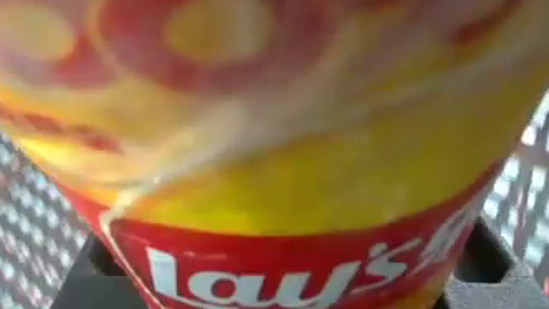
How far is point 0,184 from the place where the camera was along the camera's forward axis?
0.923 ft

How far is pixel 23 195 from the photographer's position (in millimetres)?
276

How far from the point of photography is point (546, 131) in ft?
0.818

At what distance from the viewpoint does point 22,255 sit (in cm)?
25.9

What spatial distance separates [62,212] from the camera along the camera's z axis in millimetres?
267

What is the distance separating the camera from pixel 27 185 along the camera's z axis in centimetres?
27.8
